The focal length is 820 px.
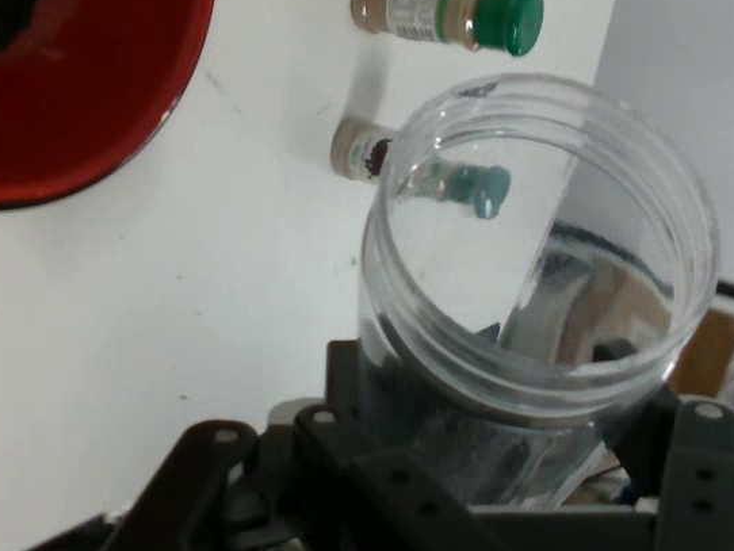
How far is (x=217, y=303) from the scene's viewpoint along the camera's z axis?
444mm

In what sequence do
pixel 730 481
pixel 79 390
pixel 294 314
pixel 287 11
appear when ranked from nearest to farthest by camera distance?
pixel 730 481 < pixel 79 390 < pixel 287 11 < pixel 294 314

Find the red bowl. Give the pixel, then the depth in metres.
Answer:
(94, 108), 0.284 metres

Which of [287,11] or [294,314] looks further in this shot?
[294,314]

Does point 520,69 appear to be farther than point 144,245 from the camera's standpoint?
Yes

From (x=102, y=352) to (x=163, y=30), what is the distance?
6.42 inches

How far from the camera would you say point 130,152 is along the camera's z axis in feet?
0.920

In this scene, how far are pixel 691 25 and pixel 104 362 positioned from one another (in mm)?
807

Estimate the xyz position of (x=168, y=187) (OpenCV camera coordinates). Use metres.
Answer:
(-0.094, -0.042, 0.386)

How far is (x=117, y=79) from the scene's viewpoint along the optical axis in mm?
289

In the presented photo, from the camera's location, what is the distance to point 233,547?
133 mm

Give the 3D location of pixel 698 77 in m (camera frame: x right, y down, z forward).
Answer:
(0.392, -0.235, 0.990)

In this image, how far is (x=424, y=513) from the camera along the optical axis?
107mm

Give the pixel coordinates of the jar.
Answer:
(539,270)

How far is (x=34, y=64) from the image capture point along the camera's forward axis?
11.34 inches

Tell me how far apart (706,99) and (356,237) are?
2.120 ft

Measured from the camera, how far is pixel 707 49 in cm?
95.6

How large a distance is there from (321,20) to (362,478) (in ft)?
1.212

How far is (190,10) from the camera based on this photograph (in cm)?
28.9
